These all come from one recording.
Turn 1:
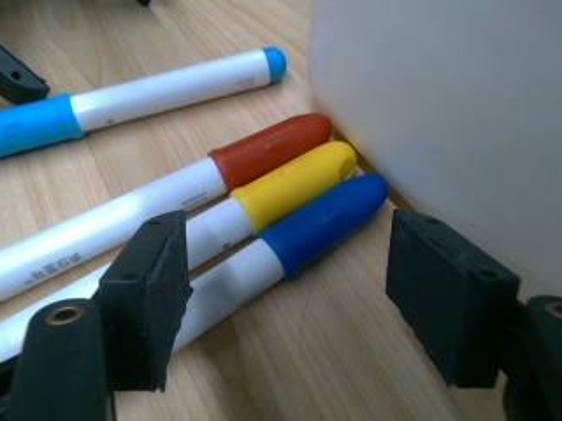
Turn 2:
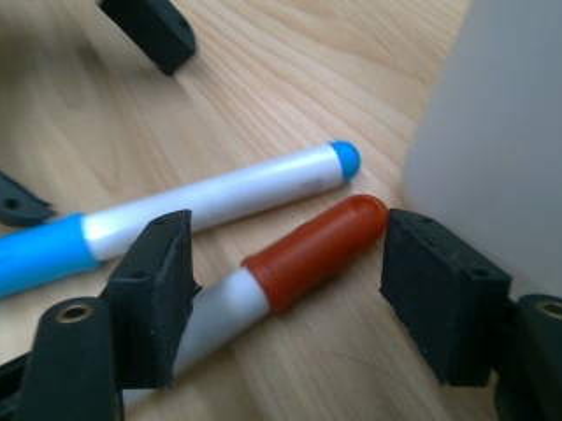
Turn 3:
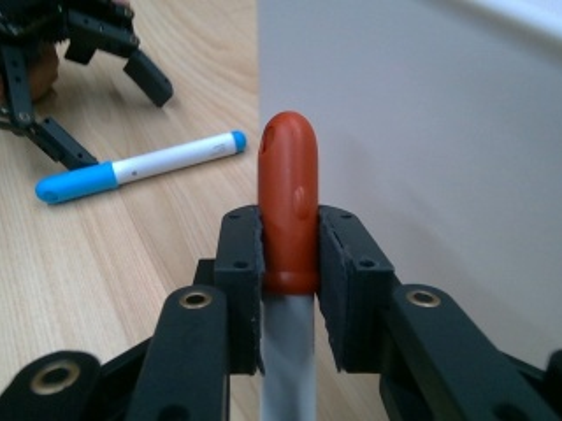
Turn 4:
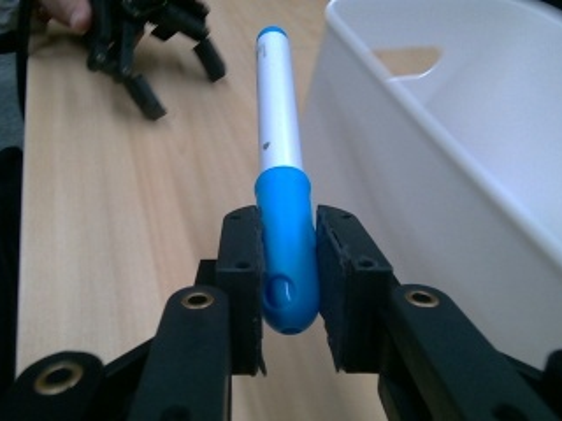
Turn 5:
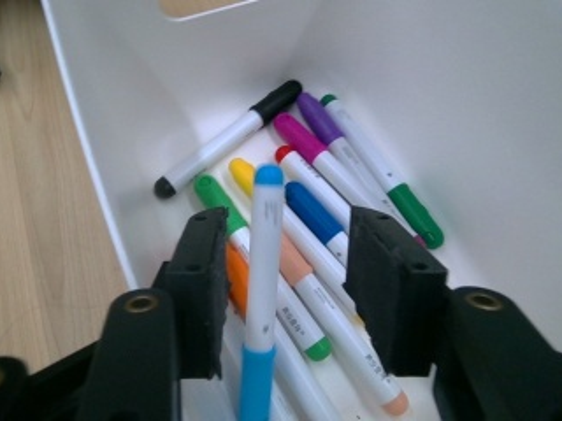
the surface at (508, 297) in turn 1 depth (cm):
6.7
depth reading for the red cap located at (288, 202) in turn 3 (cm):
9.8
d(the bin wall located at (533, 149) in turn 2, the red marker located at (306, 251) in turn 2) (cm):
5.6
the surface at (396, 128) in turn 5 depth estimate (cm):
26.5
